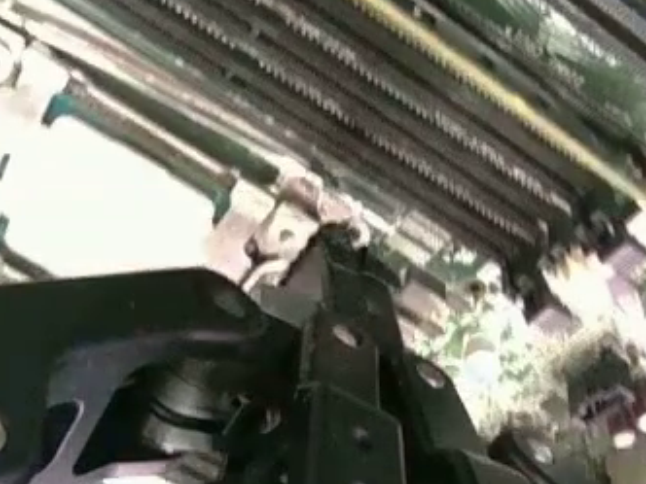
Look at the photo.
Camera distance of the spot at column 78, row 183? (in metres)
That's 0.166 metres.

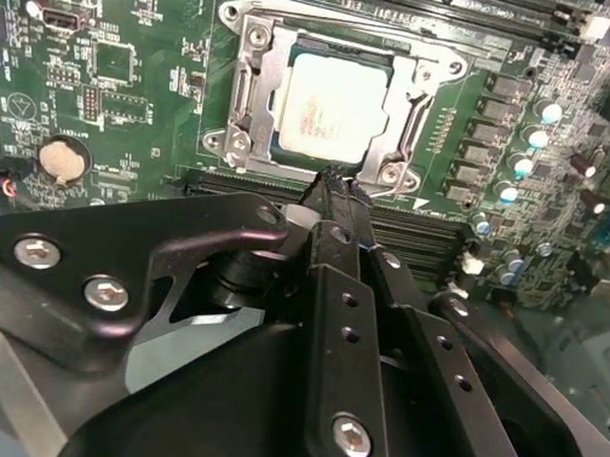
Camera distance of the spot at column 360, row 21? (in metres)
That's 0.188 metres.

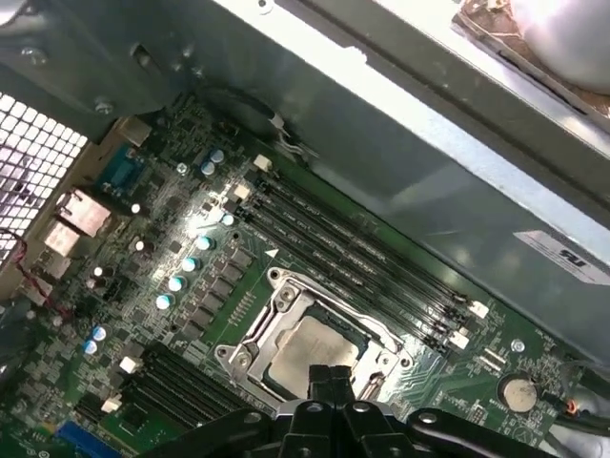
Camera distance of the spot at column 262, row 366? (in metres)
That's 0.218 metres.

